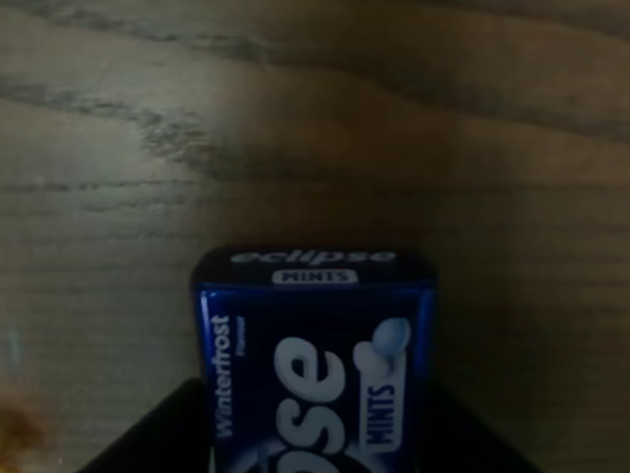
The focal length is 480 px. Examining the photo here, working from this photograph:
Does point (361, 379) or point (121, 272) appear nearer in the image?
point (361, 379)

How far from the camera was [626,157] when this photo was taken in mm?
91

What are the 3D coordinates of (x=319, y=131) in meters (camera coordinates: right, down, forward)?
(0.001, -0.020, 0.089)

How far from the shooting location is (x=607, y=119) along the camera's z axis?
0.293ft

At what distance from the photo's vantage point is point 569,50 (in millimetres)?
87

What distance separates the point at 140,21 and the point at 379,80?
4.4cm

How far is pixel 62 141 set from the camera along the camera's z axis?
90 mm

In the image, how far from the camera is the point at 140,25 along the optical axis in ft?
0.280

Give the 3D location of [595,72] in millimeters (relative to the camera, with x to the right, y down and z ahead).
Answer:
(52, -30, 87)

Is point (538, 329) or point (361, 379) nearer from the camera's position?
point (361, 379)

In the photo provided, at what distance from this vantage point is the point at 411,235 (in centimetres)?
9.4

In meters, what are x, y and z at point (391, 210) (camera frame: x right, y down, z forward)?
(0.015, -0.005, 0.093)

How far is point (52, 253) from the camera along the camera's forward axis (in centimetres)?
9.4

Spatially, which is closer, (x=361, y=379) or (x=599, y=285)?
(x=361, y=379)

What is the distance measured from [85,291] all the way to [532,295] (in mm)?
90

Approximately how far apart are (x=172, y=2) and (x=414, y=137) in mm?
50

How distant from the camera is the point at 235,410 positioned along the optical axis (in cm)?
7.6

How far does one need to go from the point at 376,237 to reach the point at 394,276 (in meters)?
0.020

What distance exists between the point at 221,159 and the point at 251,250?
18mm

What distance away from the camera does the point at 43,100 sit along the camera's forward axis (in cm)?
8.8

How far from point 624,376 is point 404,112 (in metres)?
0.074
